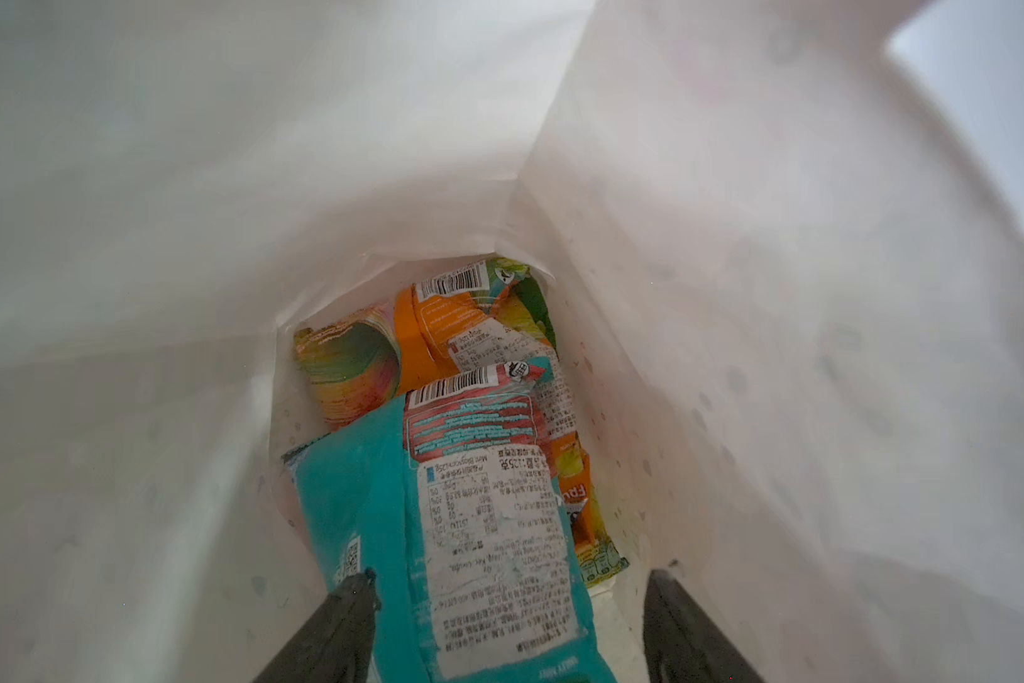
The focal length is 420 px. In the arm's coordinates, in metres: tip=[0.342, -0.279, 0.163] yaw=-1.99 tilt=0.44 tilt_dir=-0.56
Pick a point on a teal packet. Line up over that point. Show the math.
Teal packet: at (428, 488)
Spot straight below the gripper: (491, 529)
Offset right in the image ≈ -0.021 m
Offset up in the image ≈ 0.010 m
Image right, in the arm's axes = (cos(yaw), sin(yaw)) = (cos(-1.99), sin(-1.99)) = (-0.407, -0.913)
Image up, in the arm's axes = (-sin(yaw), cos(yaw)) = (0.913, -0.407)
Move = offset right × image right + offset up × image up = -0.021 × (-0.407, -0.913) + 0.010 × (0.913, -0.407) = (0.018, 0.015) m
Target = tip + move = (0.342, -0.279) + (0.018, 0.015) = (0.360, -0.264) m
Length of the move = √(0.018² + 0.015²) = 0.023 m
Lined up before moving (within 0.02 m)? 0.023 ≥ 0.02, so no
